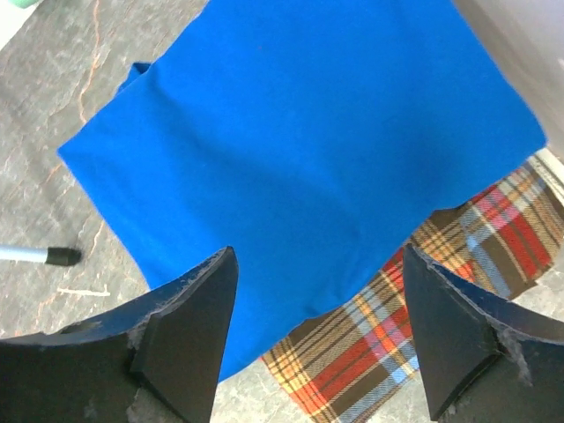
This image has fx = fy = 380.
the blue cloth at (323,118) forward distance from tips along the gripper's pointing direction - 4 inches
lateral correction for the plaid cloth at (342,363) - Right
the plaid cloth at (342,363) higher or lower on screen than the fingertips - Lower
